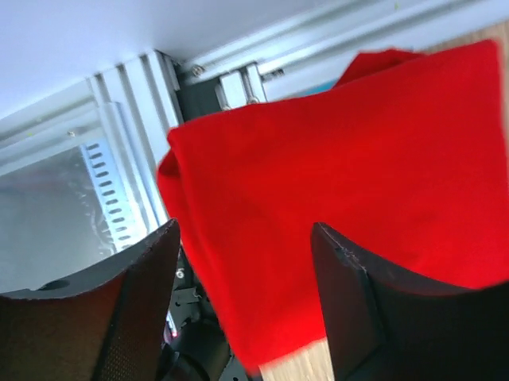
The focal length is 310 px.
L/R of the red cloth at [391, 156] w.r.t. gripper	Right
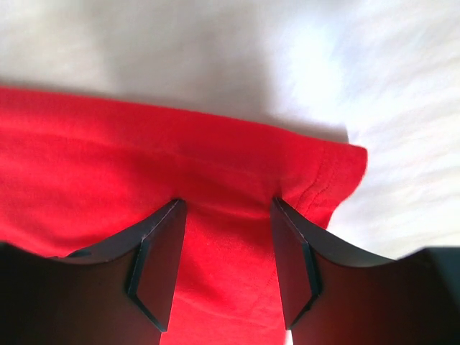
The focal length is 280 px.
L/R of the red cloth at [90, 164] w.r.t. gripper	Left
